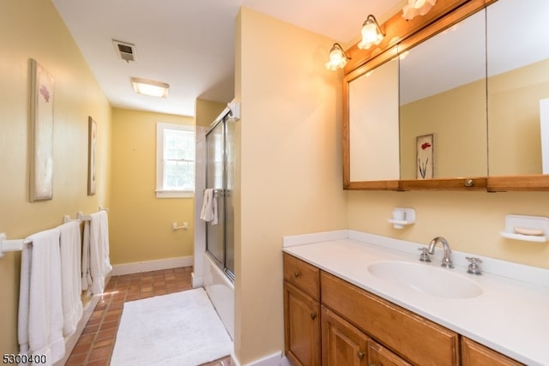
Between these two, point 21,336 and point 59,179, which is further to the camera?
point 59,179

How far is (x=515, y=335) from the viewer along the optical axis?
639 millimetres

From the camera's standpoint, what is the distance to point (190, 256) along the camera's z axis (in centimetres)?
371

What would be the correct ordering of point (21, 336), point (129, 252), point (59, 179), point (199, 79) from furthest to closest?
1. point (129, 252)
2. point (199, 79)
3. point (59, 179)
4. point (21, 336)

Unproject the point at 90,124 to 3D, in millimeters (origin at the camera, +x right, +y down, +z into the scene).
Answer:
(-1764, -559, 2197)

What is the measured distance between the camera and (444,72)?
127cm

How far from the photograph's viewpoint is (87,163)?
7.04 ft

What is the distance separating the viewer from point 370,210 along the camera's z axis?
1720 mm

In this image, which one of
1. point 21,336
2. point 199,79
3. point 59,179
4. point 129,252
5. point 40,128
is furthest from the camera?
point 129,252

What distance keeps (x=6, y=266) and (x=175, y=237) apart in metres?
2.63

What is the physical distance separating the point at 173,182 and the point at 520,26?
384 cm

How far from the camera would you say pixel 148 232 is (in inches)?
136

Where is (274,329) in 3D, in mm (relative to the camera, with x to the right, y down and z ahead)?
(3, 994, 1554)

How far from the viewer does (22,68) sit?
1140mm

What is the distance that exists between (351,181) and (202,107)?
2.23 meters

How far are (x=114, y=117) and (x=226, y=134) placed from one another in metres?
2.15

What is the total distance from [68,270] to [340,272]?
5.15ft

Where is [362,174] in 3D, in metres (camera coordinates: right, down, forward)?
(0.65, -0.06, 1.69)

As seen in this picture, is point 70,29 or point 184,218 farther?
point 184,218

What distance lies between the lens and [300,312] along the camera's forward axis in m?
1.41

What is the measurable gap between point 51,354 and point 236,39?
6.90 feet

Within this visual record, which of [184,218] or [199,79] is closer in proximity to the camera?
[199,79]

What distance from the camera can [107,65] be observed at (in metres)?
2.18
